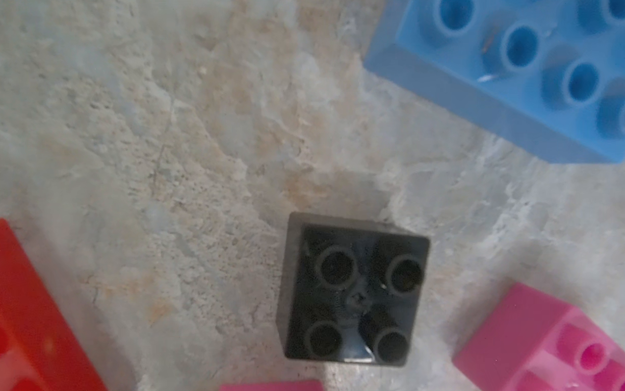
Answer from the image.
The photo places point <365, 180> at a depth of 9.0 cm.
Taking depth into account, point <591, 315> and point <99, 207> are 14.3 cm apart.
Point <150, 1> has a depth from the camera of 7.6 cm.
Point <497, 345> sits 9.6 cm from the camera.
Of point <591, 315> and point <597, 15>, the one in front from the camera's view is point <597, 15>.
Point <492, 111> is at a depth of 8.6 cm.
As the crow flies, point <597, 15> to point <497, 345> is 7.4 cm.
